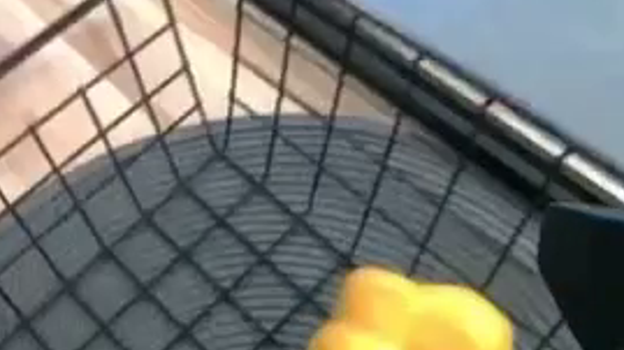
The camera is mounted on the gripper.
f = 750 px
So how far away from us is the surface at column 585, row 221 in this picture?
I'd estimate 0.105 metres.

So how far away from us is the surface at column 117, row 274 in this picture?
I'd estimate 0.360 metres.

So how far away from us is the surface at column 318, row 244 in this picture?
I'd estimate 0.371 metres.

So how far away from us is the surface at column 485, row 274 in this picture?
I'd estimate 0.362 metres.

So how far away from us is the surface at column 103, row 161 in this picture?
I'd estimate 0.391 metres.

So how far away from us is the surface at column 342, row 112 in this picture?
I'd estimate 0.408 metres.

